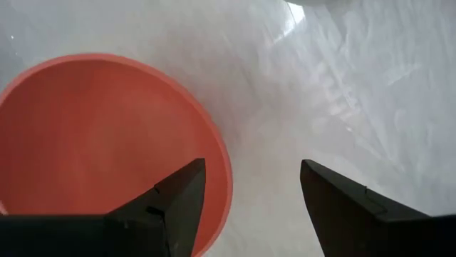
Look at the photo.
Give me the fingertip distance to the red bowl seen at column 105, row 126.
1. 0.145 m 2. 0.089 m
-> 1.
